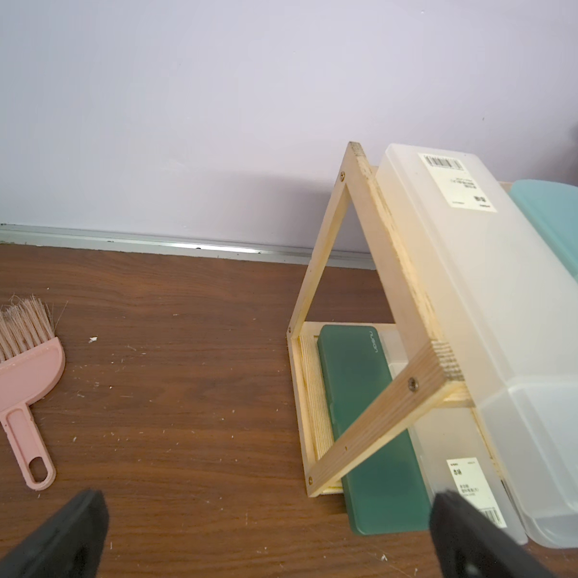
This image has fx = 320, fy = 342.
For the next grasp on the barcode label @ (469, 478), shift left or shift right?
right
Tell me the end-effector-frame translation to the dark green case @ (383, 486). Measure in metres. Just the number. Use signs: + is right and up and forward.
[+0.100, -0.173, +0.126]
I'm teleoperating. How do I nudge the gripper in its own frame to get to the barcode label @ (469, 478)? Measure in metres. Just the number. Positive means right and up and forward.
[+0.183, -0.177, +0.136]
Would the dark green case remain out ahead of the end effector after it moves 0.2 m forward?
no
